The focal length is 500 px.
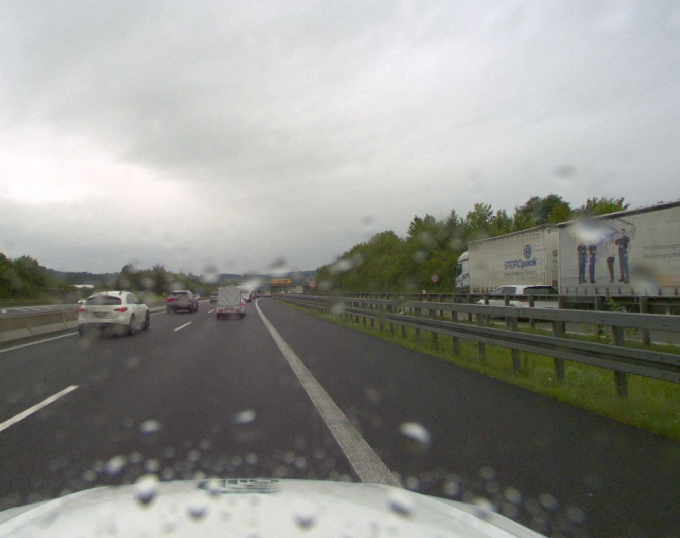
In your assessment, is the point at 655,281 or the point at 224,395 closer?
the point at 224,395

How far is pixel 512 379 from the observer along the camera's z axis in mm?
8952

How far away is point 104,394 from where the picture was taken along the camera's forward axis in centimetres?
688

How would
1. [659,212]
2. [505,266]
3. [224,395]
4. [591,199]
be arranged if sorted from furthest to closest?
[591,199]
[505,266]
[659,212]
[224,395]

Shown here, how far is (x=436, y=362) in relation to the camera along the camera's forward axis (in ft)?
35.1

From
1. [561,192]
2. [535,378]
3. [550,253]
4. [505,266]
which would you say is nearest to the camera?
[535,378]

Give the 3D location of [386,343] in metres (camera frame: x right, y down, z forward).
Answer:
(1.17, 2.12, 14.83)

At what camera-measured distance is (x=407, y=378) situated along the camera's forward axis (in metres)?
8.93

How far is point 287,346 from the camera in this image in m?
13.6

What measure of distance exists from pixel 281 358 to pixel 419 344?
16.8 feet

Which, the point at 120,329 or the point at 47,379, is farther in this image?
the point at 120,329

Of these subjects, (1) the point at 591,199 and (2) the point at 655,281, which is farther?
(1) the point at 591,199

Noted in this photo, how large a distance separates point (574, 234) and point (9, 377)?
22.2m

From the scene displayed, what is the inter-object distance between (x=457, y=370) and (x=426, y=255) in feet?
197

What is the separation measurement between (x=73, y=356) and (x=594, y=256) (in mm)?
19941

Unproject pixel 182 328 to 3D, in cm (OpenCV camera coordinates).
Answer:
(-675, 249, 2026)

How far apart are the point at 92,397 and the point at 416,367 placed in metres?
6.15

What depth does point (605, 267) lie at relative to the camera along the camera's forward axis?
21848 millimetres

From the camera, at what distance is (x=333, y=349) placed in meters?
12.9

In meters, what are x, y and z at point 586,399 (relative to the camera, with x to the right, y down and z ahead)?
(3.09, 1.70, 7.35)

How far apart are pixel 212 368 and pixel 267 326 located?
11.8 meters

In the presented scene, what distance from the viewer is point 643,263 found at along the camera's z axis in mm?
19992

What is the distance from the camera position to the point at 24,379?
313 inches
